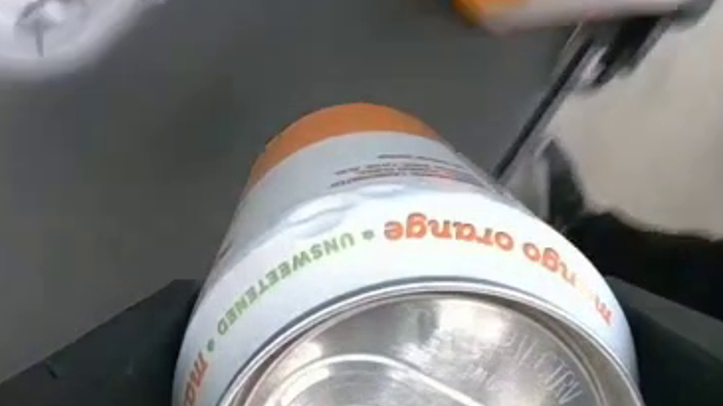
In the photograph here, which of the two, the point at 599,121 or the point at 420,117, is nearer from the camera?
the point at 420,117

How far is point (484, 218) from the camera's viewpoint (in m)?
0.080

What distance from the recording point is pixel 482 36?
1.116 feet

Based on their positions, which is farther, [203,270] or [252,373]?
[203,270]

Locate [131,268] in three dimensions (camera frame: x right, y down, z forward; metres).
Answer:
(-0.106, 0.030, 0.291)

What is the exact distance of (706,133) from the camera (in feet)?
5.405

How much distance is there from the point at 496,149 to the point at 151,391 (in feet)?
0.982

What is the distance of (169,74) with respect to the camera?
27.8 cm

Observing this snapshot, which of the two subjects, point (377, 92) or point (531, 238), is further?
point (377, 92)

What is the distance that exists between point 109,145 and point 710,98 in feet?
5.512

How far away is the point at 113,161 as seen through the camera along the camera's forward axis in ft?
0.907

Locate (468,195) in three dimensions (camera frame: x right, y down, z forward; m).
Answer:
(0.014, -0.001, 0.083)

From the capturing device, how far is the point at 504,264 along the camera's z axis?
7.6 cm

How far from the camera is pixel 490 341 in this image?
3.04 inches

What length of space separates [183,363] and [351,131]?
0.055 m

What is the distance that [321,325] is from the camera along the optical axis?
73 millimetres

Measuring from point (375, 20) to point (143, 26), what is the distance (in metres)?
0.109

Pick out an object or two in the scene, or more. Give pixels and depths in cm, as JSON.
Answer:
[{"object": "orange soda can", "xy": [409, 371], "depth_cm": 7.7}]
